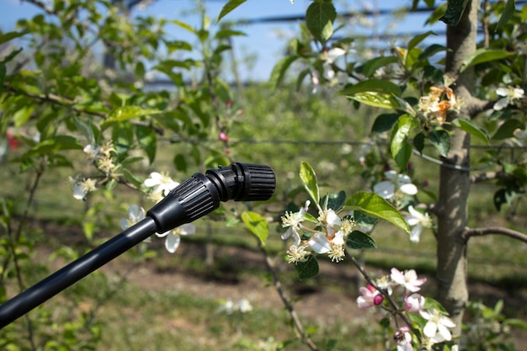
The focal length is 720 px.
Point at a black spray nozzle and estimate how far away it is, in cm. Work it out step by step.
Position in the image: (212, 193)
Edges: (146, 215), (273, 172)
Apparent size = sqrt((273 - 146)^2 + (215 - 172)^2) = 134 px
Real size ≈ 10.0 cm
Depth = focal length * real size / apparent size = 720 * 10.0 / 134 = 53.7 cm
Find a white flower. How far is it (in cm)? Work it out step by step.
Position in the image: (294, 223)
Edges: (286, 239), (307, 200)
Apparent size = sqrt((307 - 286)^2 + (239 - 200)^2) = 44 px
Real size ≈ 3.6 cm
Depth = focal length * real size / apparent size = 720 * 3.6 / 44 = 58.9 cm
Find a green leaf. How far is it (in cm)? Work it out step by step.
Position in the image: (377, 209)
Edges: (352, 196), (409, 227)
Apparent size = sqrt((409 - 352)^2 + (227 - 196)^2) = 65 px
Real size ≈ 5.2 cm
Depth = focal length * real size / apparent size = 720 * 5.2 / 65 = 57.6 cm
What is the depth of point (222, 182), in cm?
54.2
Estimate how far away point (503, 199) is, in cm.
82.6
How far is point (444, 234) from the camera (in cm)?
78.5
